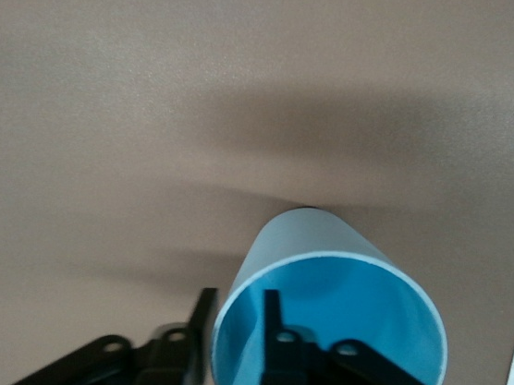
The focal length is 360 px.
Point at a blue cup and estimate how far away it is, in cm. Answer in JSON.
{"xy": [342, 289], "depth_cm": 19.0}
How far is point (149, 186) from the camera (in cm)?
19.0
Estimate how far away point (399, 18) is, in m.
0.17
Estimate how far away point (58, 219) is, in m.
0.20
